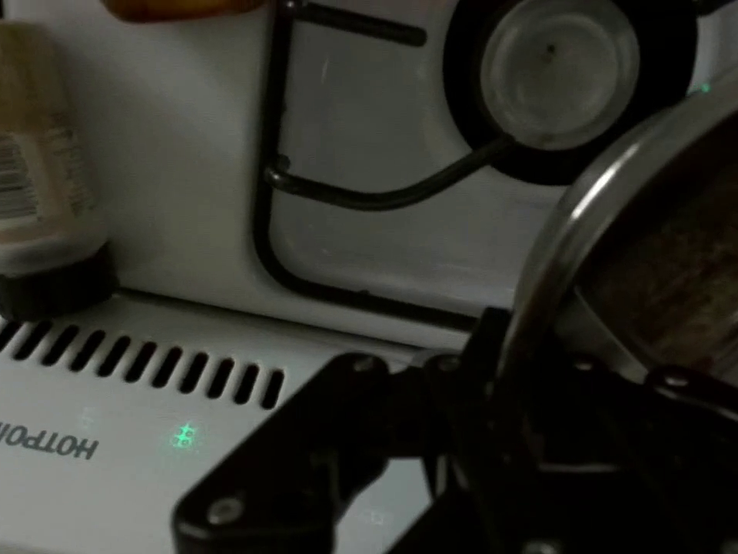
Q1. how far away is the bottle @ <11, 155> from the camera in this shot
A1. around 19.9 centimetres

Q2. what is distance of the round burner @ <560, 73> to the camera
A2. around 22.1 centimetres

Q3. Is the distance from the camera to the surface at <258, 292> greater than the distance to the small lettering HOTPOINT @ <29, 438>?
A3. yep

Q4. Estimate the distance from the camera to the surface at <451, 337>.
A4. around 25.3 centimetres

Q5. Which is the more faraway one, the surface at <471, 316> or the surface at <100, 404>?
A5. the surface at <471, 316>

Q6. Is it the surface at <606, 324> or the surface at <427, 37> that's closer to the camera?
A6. the surface at <606, 324>

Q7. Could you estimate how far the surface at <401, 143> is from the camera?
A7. around 23.6 centimetres

